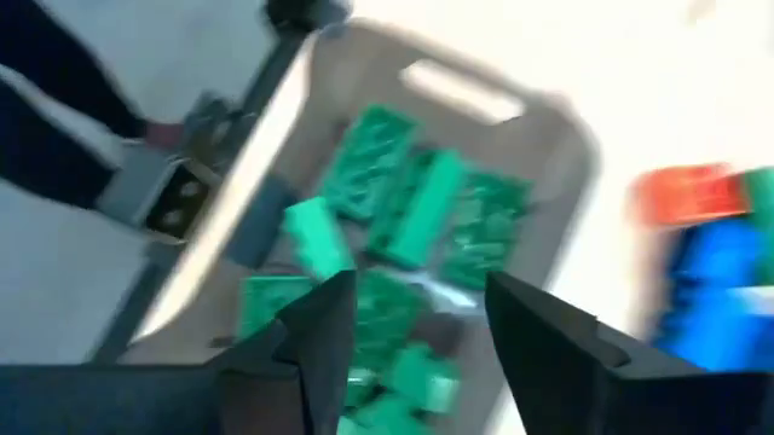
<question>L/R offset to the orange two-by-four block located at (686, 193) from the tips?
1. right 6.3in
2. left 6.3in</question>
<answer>1</answer>
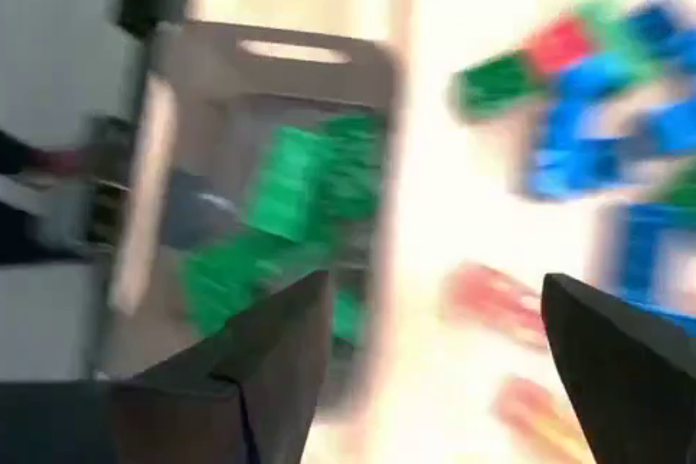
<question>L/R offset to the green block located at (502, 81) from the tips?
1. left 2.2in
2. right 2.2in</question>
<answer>2</answer>
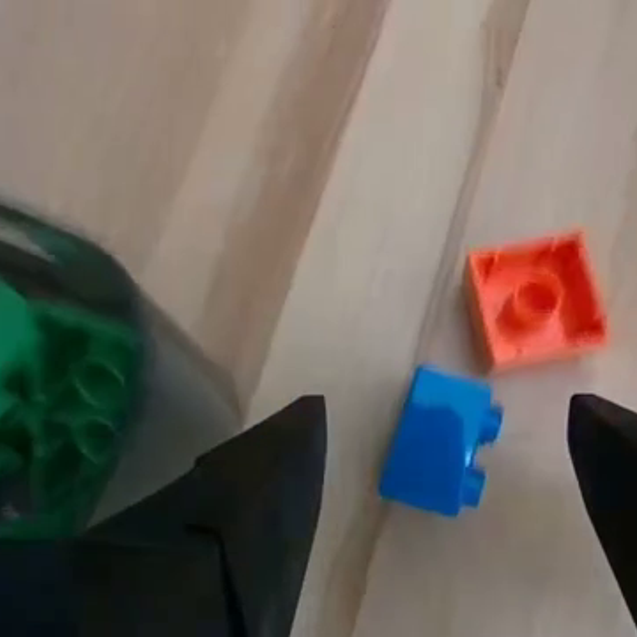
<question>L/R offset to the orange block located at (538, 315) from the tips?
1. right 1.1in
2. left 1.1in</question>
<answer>1</answer>
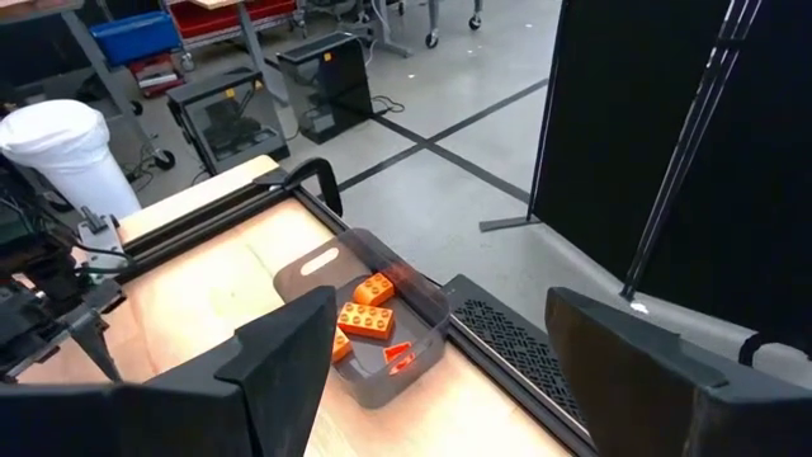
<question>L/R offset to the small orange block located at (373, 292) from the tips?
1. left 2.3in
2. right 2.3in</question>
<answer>1</answer>
